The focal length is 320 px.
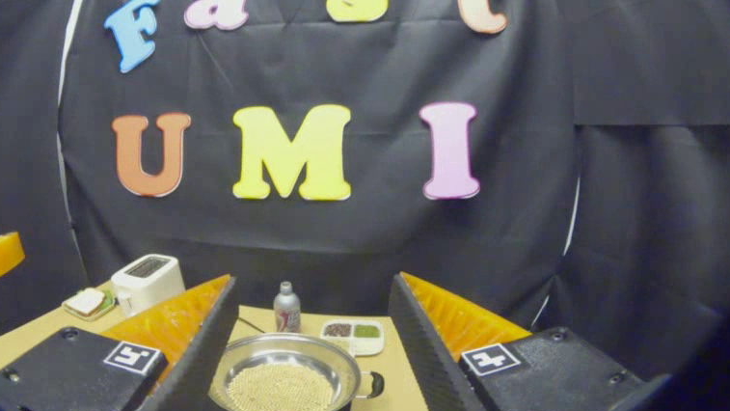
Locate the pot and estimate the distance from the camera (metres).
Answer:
[283,389], 0.492 metres

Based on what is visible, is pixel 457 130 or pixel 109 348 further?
pixel 457 130

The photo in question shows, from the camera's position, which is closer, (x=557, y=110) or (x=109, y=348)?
(x=109, y=348)

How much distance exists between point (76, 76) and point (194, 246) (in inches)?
37.72

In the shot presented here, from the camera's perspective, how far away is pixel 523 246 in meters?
0.934

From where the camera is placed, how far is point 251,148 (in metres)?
0.875

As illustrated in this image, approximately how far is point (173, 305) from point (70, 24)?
152.4 cm

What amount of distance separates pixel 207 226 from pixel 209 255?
114mm

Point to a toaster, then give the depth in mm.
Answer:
(148,283), 641 mm

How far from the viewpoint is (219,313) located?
116 mm

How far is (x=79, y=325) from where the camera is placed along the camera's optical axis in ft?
1.703

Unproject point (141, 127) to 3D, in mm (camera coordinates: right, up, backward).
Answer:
(-759, 281, -833)

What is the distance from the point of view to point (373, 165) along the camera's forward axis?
35.24 inches

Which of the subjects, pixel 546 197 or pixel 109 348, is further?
pixel 546 197

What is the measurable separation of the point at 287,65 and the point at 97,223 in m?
1.000

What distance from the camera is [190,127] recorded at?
85.5 cm

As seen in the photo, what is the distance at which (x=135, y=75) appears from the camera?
80.2cm

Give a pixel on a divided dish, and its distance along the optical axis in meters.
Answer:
[353, 334], 0.765 meters

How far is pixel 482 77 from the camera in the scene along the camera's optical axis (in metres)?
0.834

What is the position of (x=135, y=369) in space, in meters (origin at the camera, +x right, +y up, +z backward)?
(-0.058, -0.056, -0.056)
